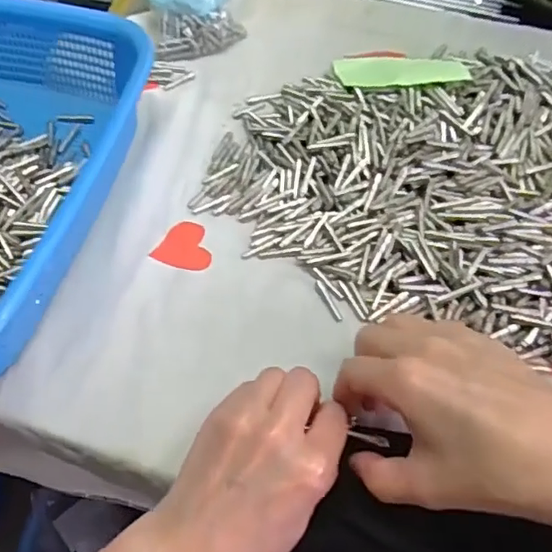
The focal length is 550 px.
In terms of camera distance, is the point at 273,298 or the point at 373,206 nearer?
the point at 273,298

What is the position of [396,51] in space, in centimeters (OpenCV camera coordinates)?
(9.7, -18.6, 47.6)

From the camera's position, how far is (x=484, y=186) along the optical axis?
0.401 metres

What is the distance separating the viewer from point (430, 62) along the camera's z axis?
0.451m

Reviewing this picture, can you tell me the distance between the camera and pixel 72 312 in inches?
12.94

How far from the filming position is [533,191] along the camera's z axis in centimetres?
41.0

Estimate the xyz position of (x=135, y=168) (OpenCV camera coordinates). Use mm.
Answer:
(-104, -79, 397)

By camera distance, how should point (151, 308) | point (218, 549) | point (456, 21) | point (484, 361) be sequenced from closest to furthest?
1. point (218, 549)
2. point (484, 361)
3. point (151, 308)
4. point (456, 21)

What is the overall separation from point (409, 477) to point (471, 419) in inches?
1.78

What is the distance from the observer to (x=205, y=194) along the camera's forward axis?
39.2 cm

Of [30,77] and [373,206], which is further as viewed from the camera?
[30,77]

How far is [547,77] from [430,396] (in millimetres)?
326

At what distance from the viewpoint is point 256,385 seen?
27.3cm

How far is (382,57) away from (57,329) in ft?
1.099

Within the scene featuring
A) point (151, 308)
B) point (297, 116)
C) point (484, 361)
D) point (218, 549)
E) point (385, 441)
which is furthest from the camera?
point (297, 116)

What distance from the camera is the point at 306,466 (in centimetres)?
24.0

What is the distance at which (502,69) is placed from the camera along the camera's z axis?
18.05 inches

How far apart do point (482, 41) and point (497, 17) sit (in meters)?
0.033

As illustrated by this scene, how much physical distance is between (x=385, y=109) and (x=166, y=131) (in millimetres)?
163

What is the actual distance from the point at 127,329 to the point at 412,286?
17.9cm

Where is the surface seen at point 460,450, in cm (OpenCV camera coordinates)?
(7.3, 7.1, 23.8)

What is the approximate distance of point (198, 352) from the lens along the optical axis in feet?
1.082

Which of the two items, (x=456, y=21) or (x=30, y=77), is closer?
(x=30, y=77)
